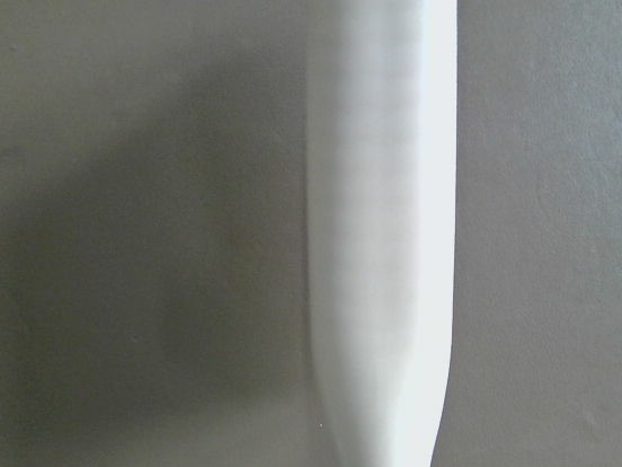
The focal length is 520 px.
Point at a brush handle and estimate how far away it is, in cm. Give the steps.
Pixel: (382, 55)
Opposite edges: (309, 270), (452, 270)
Apparent span = 452 - 309 = 143 px
Physical span ≈ 3.3 cm
Distance from the camera = focal length × physical span / apparent span = 520 × 3.3 / 143 = 12.0 cm
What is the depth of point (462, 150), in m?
0.210
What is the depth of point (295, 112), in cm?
20.9
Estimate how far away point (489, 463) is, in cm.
21.8
